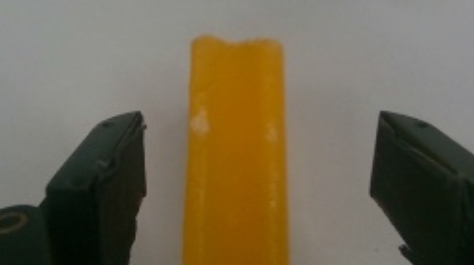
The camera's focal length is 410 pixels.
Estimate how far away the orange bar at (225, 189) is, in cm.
11.4
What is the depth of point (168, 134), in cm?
18.3
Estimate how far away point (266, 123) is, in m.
0.115
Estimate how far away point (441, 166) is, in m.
0.075
